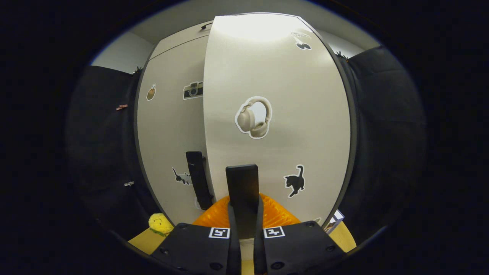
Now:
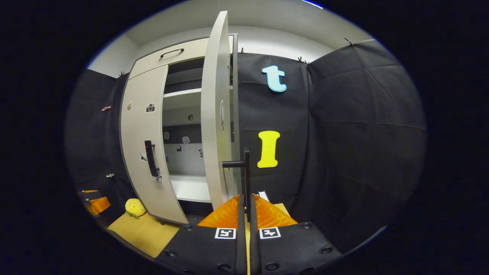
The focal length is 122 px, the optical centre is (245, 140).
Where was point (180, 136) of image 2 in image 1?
hidden
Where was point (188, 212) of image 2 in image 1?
hidden
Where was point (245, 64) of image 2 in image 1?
hidden
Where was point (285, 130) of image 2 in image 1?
hidden
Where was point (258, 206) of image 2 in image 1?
on the gripper
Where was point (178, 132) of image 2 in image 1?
hidden
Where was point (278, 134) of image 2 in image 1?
hidden
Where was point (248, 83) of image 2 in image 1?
hidden
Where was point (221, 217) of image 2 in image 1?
on the gripper
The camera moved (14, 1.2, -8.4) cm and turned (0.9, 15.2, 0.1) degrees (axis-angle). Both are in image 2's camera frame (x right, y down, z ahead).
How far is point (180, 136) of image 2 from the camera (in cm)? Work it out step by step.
Same point in image 1: hidden, so can't triangulate
Depth ≈ 60.8 cm
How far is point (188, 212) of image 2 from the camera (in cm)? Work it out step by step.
Same point in image 1: hidden, so can't triangulate
Depth ≈ 48.6 cm
